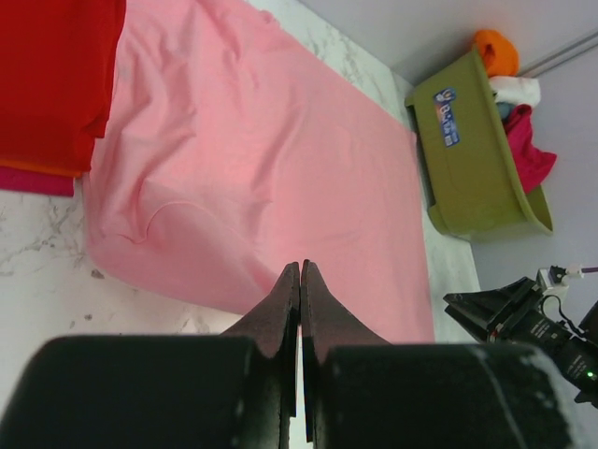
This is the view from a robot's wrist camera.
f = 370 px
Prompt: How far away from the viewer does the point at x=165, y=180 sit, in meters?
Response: I'd say 0.348 m.

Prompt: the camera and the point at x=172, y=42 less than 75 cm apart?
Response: yes

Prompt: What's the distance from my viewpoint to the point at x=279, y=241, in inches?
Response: Estimated at 17.1 in.

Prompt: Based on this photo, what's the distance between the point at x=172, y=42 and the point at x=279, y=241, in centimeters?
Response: Around 25.5 cm.

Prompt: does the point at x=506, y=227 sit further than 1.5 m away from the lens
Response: no

